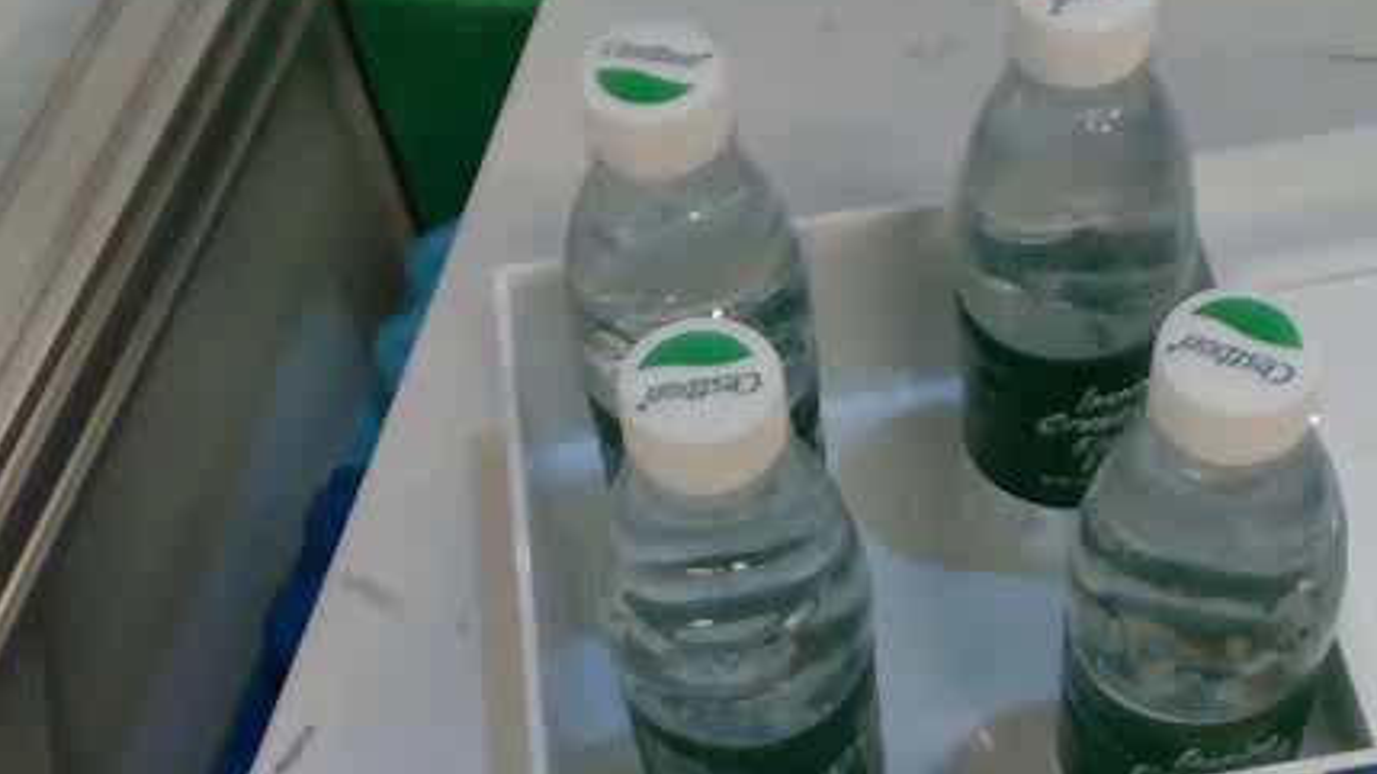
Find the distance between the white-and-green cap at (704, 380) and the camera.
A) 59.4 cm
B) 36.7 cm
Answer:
B
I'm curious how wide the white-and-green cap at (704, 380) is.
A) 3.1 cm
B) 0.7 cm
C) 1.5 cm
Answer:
A
